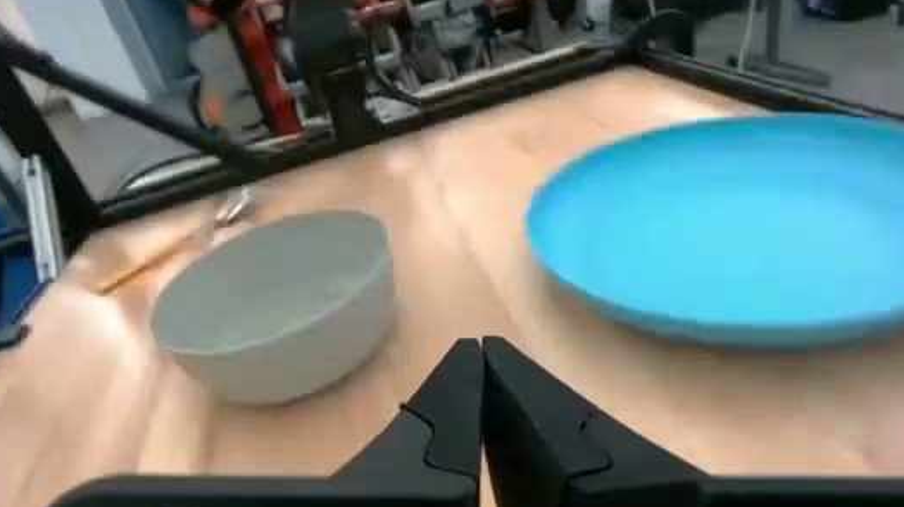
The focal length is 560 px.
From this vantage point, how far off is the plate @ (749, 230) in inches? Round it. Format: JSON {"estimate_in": 14}
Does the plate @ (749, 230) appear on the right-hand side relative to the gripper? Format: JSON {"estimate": true}
